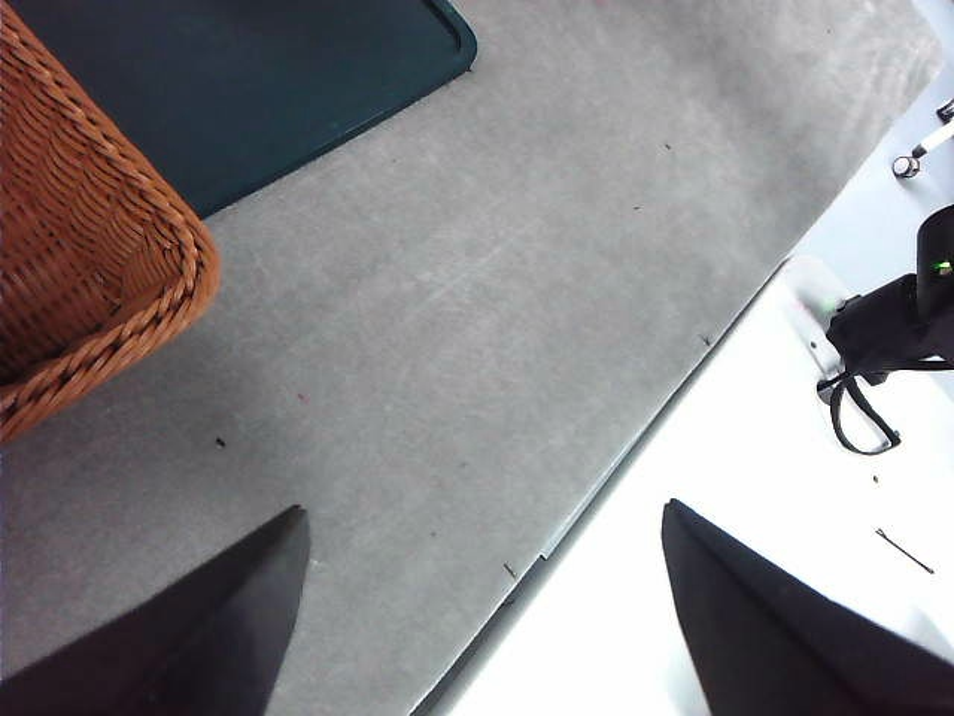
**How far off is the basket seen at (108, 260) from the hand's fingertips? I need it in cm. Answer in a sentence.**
The distance from the fingertips to the basket is 26.1 cm.

